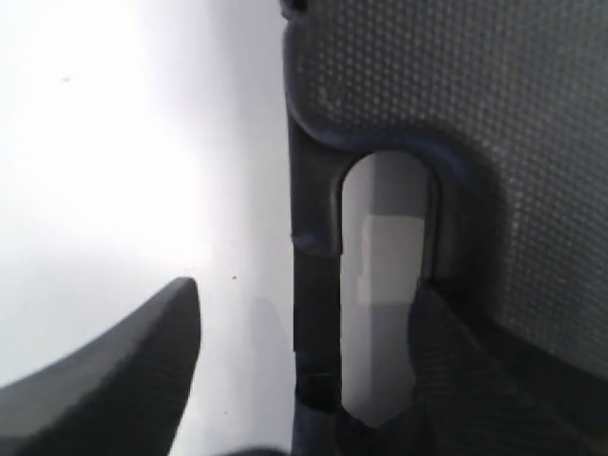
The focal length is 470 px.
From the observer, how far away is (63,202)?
176mm

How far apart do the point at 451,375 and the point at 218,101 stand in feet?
0.364

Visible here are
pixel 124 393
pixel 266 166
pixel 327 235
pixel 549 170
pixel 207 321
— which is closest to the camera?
pixel 124 393

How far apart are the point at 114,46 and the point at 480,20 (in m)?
0.119

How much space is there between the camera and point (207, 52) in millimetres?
154

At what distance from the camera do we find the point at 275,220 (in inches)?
6.63

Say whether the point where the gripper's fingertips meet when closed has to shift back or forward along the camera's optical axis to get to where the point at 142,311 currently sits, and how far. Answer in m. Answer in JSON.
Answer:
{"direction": "back", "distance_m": 0.023}

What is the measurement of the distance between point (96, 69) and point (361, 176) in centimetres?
9.7

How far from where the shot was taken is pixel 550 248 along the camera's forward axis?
0.100 metres

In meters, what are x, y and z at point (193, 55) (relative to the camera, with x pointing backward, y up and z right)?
(-0.155, 0.050, -0.036)

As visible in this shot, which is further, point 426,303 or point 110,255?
point 110,255

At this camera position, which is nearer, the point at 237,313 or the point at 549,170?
the point at 549,170

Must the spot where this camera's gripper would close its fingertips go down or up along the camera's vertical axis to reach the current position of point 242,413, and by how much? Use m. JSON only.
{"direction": "down", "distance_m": 0.053}

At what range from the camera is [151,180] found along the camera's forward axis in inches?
6.66

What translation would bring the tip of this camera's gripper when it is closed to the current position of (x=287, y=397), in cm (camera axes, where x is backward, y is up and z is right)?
(-6.9, -4.4, -0.8)

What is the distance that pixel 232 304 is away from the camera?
180mm

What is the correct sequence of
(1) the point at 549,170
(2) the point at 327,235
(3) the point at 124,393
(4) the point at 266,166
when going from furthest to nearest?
(4) the point at 266,166 → (2) the point at 327,235 → (1) the point at 549,170 → (3) the point at 124,393

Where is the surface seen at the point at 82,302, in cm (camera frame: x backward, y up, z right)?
(-18.7, -3.8, -8.7)

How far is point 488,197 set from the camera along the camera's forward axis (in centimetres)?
10.0

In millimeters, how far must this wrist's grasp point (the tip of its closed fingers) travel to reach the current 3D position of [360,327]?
59

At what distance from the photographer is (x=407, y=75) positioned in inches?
3.67

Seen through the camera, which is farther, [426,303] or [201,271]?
[201,271]

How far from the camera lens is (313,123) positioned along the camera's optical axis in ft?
0.319

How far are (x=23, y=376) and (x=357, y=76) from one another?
195mm

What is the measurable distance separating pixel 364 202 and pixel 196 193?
6.0 cm

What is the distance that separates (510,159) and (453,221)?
0.020 m

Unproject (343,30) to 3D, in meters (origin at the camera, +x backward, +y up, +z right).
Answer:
(-0.093, 0.035, 0.008)
